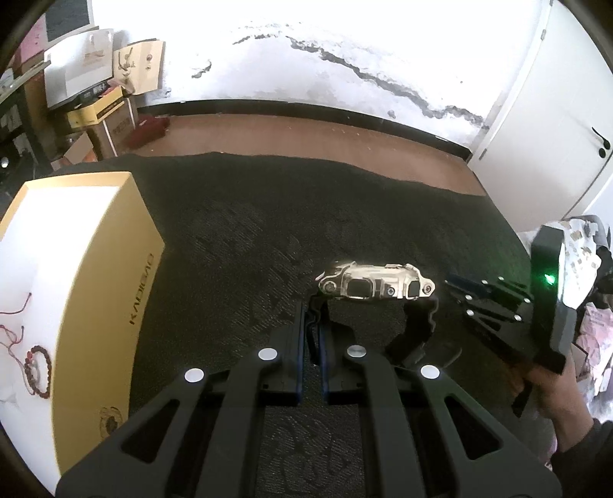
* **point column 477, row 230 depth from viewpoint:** 33 cm.
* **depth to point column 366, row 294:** 10 cm.
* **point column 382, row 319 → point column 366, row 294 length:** 14 cm.
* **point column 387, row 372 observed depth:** 6 cm.
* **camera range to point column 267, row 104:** 124 cm.
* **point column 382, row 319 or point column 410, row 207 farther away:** Point column 410, row 207.
